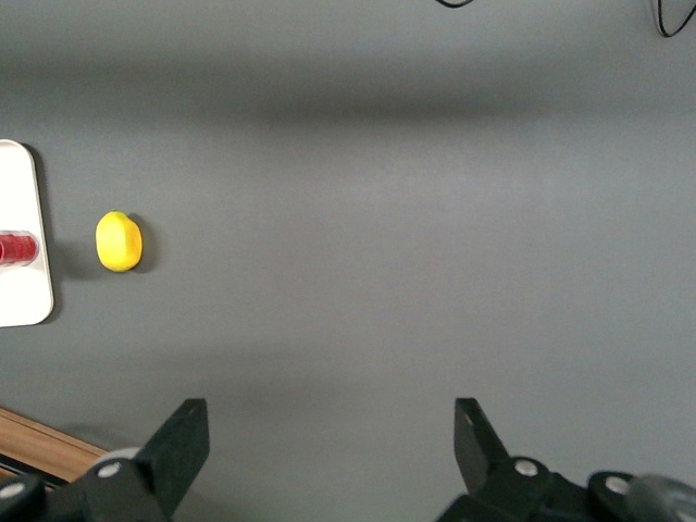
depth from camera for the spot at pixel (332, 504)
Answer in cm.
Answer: 63.6 cm.
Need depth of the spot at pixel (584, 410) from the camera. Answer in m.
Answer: 0.622 m from the camera.
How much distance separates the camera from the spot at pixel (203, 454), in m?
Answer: Around 0.142 m.
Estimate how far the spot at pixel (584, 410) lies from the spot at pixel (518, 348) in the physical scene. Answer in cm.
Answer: They're about 13.6 cm apart.
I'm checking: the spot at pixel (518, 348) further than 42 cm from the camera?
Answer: Yes
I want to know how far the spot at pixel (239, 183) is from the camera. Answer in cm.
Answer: Roughly 57.4 cm.
